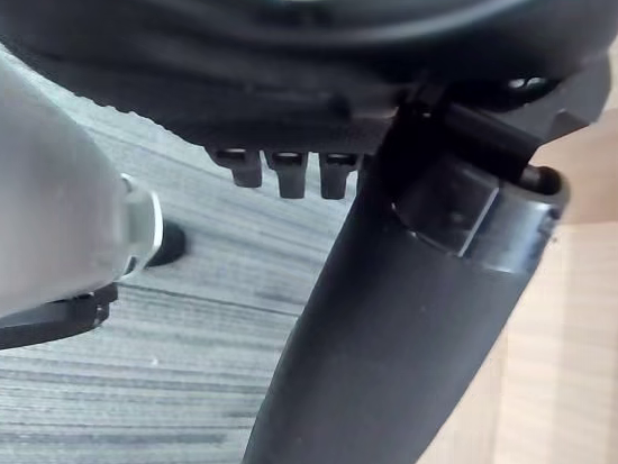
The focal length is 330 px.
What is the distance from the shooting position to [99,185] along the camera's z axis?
157 mm

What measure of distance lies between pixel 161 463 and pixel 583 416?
2.309 ft

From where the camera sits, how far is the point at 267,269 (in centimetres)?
56.8

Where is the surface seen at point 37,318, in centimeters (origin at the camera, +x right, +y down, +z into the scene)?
(-12.2, 3.9, 16.3)

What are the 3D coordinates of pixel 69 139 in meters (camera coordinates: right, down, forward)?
(-0.086, -0.033, 0.133)

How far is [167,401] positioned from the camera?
49.2 centimetres

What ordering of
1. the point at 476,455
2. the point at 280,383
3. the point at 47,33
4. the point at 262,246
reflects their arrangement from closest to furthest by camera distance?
the point at 47,33, the point at 280,383, the point at 262,246, the point at 476,455

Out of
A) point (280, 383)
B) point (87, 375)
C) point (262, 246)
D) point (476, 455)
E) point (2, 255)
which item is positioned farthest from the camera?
point (476, 455)

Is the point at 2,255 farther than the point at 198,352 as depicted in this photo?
No

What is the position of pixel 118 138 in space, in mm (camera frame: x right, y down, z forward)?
(-257, -126, 495)

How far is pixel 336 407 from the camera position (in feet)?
0.185

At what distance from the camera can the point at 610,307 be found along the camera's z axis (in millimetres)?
553

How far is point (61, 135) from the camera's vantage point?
12.8 centimetres

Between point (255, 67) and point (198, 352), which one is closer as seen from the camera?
point (255, 67)

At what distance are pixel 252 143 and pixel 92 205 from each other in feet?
0.344

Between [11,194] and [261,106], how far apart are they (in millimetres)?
87

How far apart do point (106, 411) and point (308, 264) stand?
1.146ft

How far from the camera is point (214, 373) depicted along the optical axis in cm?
52.0

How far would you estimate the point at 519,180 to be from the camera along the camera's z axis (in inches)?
2.01

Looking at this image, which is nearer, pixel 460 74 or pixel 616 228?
pixel 460 74

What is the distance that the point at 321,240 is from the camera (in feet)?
2.018

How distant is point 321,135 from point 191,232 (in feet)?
1.601

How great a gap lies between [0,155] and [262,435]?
0.320 feet
